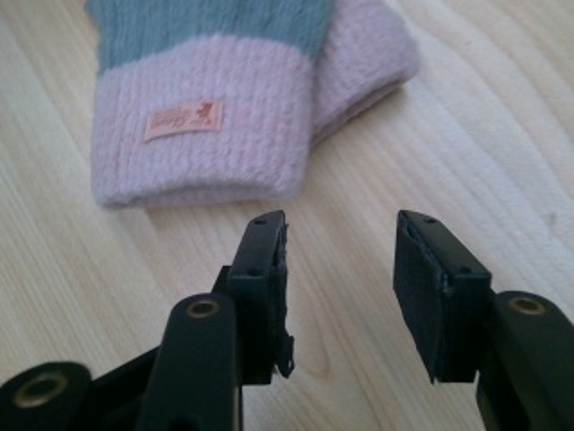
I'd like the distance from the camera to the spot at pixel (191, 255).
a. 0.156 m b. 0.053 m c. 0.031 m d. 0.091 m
a. 0.156 m
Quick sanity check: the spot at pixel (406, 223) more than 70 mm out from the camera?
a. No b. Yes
b. Yes
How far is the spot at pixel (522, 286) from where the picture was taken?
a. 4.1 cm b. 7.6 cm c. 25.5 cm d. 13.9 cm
d. 13.9 cm
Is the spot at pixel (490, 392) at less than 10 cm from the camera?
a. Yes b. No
a. Yes
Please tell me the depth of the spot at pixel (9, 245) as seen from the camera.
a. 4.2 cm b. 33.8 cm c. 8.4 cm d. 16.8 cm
d. 16.8 cm
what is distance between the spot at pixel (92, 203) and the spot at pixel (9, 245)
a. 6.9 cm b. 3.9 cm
b. 3.9 cm
